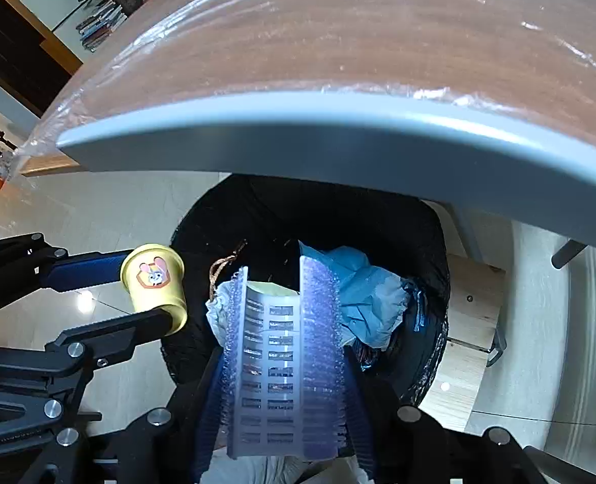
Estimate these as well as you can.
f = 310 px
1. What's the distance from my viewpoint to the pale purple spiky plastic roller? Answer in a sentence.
In camera coordinates, the pale purple spiky plastic roller has a depth of 10 centimeters.
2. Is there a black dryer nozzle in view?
No.
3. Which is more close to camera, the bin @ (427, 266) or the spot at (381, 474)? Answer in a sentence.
For the bin @ (427, 266) versus the spot at (381, 474), closer to the camera is the spot at (381, 474).
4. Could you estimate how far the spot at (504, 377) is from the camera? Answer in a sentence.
Measured from the camera, the spot at (504, 377) is 65 centimeters away.
